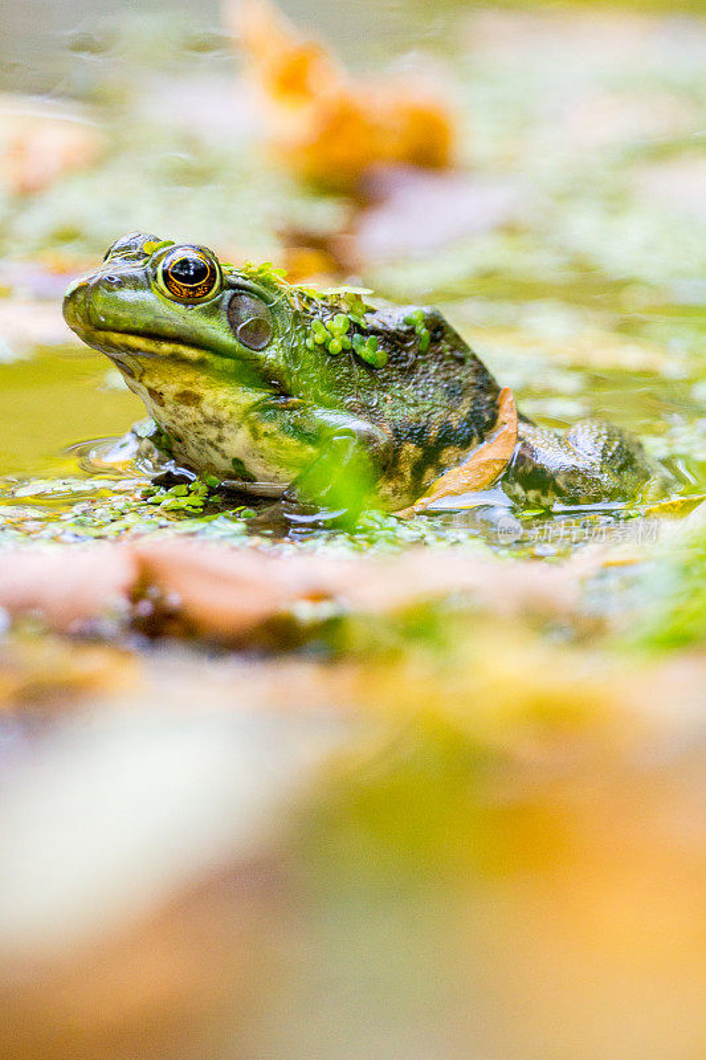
[request] How far is the fallen leaf at pixel 477,461 from where the picture was taken?
[reply] The depth is 29.7 centimeters.
